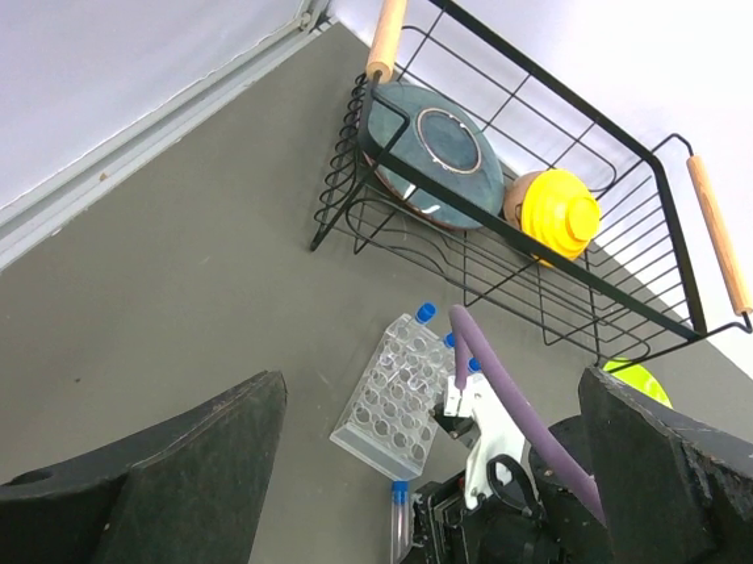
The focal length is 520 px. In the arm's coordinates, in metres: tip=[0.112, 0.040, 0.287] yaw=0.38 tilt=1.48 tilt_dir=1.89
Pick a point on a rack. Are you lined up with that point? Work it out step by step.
Rack: pixel (623, 301)
Going straight down, the gripper lands at: (205, 537)
Gap right in the image: about 0.304 m
Gap up in the image: about 0.225 m
Image right, in the arm's axes = (cos(yaw), sin(yaw)) = (cos(0.38), sin(0.38)) = (0.929, 0.371)
Image up, in the arm's axes = (-sin(yaw), cos(yaw)) = (-0.371, 0.929)
Move = gap right * image right + gap up * image up = 0.304 * (0.929, 0.371) + 0.225 * (-0.371, 0.929) = (0.199, 0.322) m
Goal = tip + move = (0.112, 0.040) + (0.199, 0.322) = (0.311, 0.362) m
Length of the move = sqrt(0.199^2 + 0.322^2) = 0.379 m
Lined up (within 0.02 m)? 0.379 >= 0.02, so no
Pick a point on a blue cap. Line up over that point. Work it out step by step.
Blue cap: pixel (427, 309)
Going straight down, the gripper lands at: (205, 537)
Gap right in the image: about 0.134 m
Gap up in the image: about 0.202 m
Image right, in the arm's axes = (cos(yaw), sin(yaw)) = (cos(0.38), sin(0.38)) = (0.929, 0.371)
Image up, in the arm's axes = (-sin(yaw), cos(yaw)) = (-0.371, 0.929)
Move = gap right * image right + gap up * image up = 0.134 * (0.929, 0.371) + 0.202 * (-0.371, 0.929) = (0.050, 0.237) m
Goal = tip + move = (0.112, 0.040) + (0.050, 0.237) = (0.162, 0.277) m
Length of the move = sqrt(0.050^2 + 0.237^2) = 0.242 m
Lined up before moving (within 0.02 m)? 0.242 >= 0.02, so no
